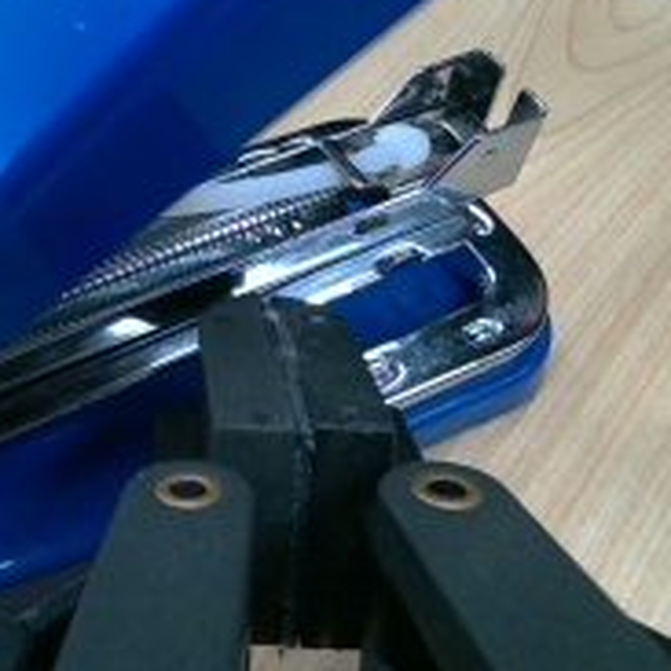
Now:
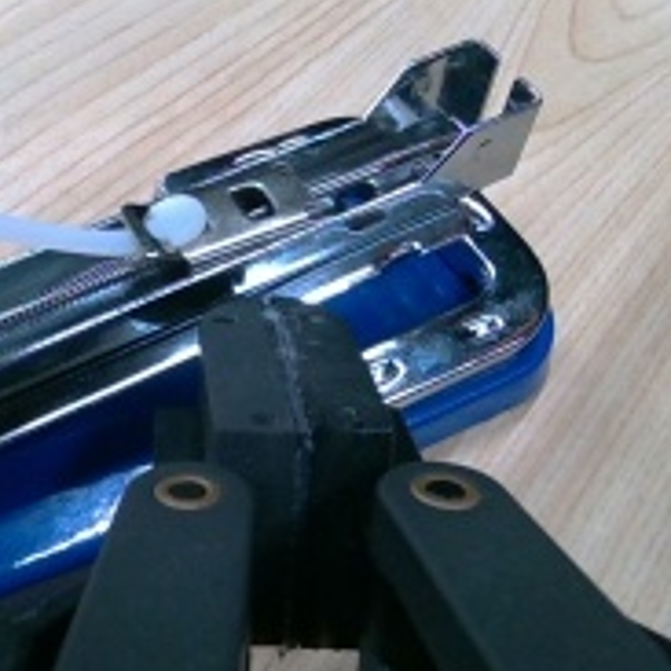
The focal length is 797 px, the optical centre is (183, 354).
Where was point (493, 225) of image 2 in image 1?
[493, 229]
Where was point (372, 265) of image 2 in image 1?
[374, 269]
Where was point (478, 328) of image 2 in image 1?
[478, 331]
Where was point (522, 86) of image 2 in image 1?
[528, 96]
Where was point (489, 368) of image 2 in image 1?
[487, 371]
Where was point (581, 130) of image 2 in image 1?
[578, 138]
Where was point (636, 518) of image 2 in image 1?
[629, 523]
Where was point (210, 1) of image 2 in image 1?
hidden
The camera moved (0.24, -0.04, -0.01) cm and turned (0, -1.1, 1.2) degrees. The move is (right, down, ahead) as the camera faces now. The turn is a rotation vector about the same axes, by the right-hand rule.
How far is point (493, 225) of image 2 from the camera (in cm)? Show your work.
Match in image 1: (493, 229)
Lens distortion: small
Corrected for the turn = (493, 229) rotated by (0, 1.1, -1.2) degrees = (508, 221)
Shift in x = 508 − 493 = 15 px
Pixels from centre = 508 − 183 = 325 px
Depth = (focal length × move right − pixels from centre × move ahead) / shift = (797 × 0.24 − 325 × (-0.01)) / 15 = (191.28 − (-3.25)) / 15 = 194.53 / 15 = 13.0 cm
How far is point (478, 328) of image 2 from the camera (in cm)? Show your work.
Match in image 1: (478, 331)
Lens distortion: small
Corrected for the turn = (478, 331) rotated by (0, 1.1, -1.2) degrees = (495, 324)
Shift in x = 495 − 478 = 17 px
Pixels from centre = 495 − 183 = 312 px
Depth = (focal length × move right − pixels from centre × move ahead) / shift = (797 × 0.24 − 312 × (-0.01)) / 17 = (191.28 − (-3.12)) / 17 = 194.4 / 17 = 11.4 cm
